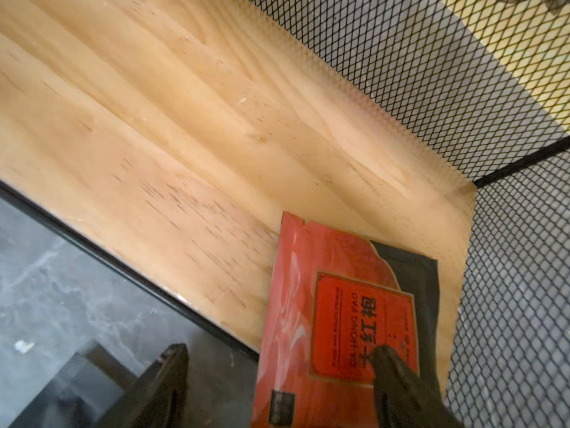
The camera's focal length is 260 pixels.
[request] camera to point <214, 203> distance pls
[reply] Around 11.8 centimetres.
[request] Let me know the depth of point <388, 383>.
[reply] Around 8.8 centimetres.
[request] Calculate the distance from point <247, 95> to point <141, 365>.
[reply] Around 13.0 centimetres.
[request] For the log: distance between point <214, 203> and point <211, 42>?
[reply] Around 9.6 centimetres.
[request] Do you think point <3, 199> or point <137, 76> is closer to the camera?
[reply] Point <3, 199>.
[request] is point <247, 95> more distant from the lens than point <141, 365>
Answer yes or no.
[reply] Yes.
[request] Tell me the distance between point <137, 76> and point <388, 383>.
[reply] Around 16.1 centimetres.
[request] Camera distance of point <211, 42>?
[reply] Around 15.1 centimetres.
